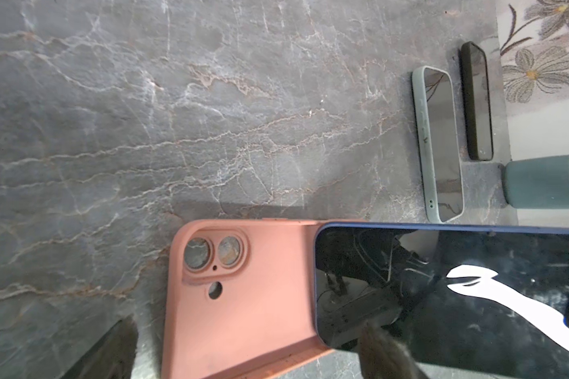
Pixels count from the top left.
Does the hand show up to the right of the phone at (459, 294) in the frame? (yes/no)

No.

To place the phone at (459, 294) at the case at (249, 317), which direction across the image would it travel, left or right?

left

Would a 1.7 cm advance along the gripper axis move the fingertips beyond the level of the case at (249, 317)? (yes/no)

No.

